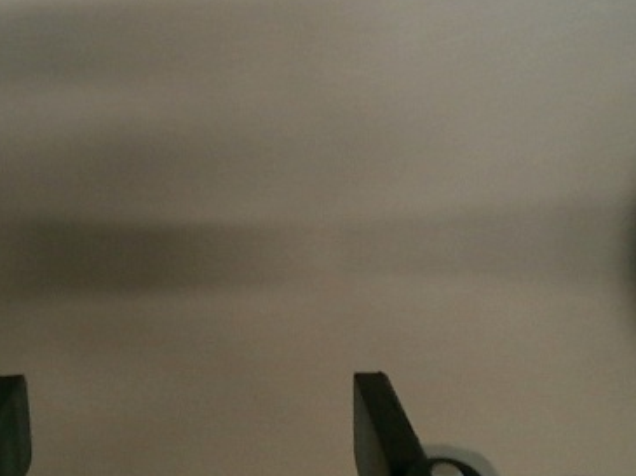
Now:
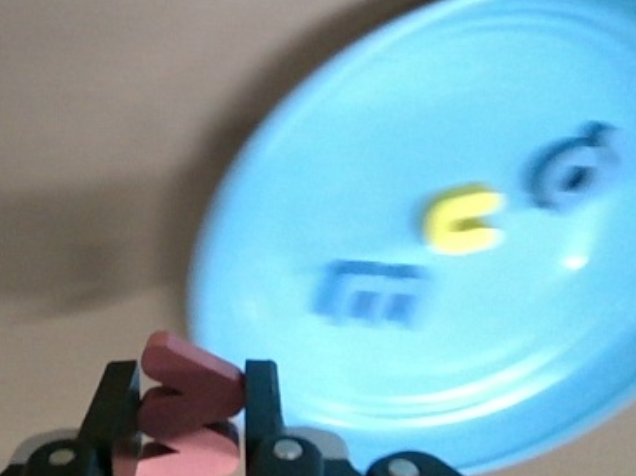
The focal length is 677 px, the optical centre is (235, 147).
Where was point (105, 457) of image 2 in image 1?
on the gripper
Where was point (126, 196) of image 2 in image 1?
[630, 134]
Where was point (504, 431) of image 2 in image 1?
out of view
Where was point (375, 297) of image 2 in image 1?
out of view
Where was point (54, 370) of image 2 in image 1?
[521, 294]
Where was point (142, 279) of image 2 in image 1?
[621, 217]
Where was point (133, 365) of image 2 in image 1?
on the gripper
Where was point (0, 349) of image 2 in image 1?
[483, 263]
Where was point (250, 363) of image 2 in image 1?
on the gripper
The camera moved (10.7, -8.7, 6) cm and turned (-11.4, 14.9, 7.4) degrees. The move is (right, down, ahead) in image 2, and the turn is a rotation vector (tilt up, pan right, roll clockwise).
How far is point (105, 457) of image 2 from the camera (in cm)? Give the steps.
Same point in image 1: it moves with the camera, so can't triangulate
Depth ~ 12.2 cm
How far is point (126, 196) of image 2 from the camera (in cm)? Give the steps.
Same point in image 1: (630, 134)
Lens distortion: small
Corrected for the turn = (630, 134) rotated by (11.4, -14.9, -7.4) degrees = (416, -31)
Disparity in x = 416 - 126 = 290 px
Pixels from centre = 416 - 235 = 181 px
Depth = (focal length * move right - pixels from centre * move ahead) / disparity = (677 * 10.7 - 181 * 6) / 290 = (7243.9 - 1086) / 290 = 6157.9 / 290 = 21.2 cm
